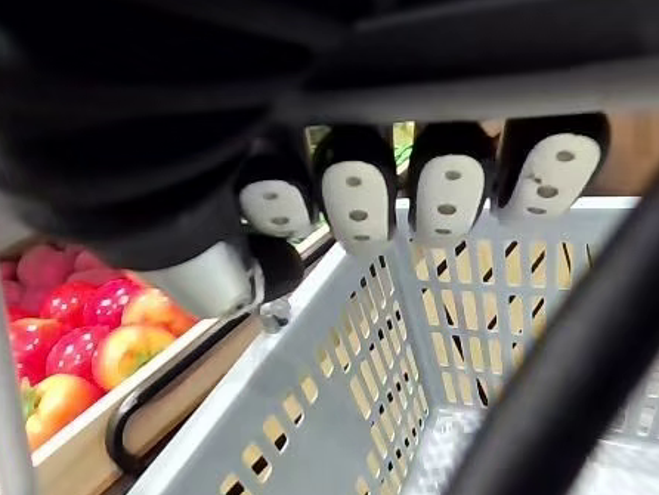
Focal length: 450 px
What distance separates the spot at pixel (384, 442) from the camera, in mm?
289
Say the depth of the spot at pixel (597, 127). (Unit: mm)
75
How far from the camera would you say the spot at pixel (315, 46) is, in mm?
63
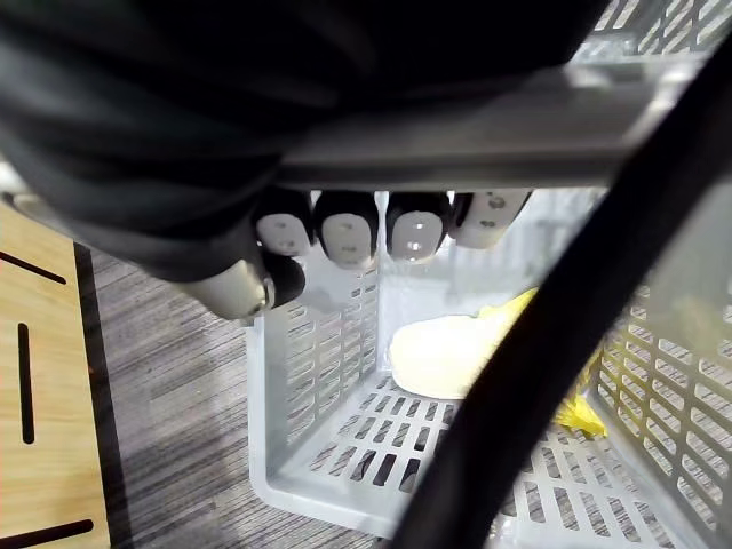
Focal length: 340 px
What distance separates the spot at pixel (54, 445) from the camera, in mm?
546
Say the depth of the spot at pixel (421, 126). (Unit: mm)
62
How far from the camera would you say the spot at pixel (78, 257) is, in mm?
815
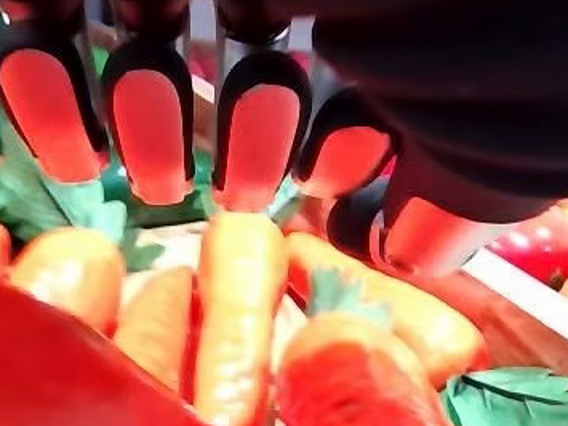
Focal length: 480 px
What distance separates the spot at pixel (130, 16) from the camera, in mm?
90
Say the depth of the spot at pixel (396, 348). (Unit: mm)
110
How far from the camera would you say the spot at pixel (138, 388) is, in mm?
73
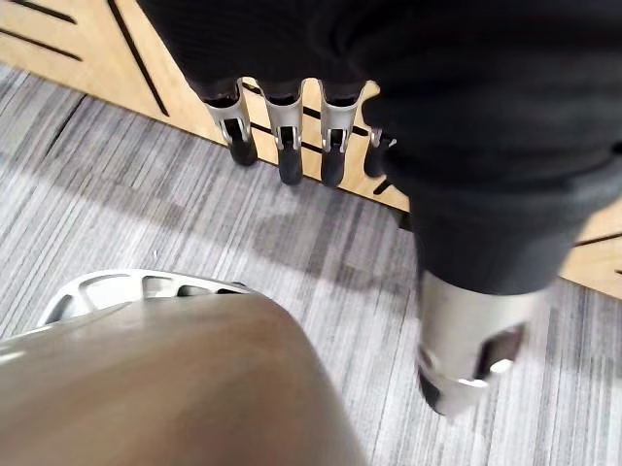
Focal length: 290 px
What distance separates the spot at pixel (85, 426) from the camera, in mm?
115
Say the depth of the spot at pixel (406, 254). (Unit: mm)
718
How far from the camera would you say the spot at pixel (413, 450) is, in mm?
608
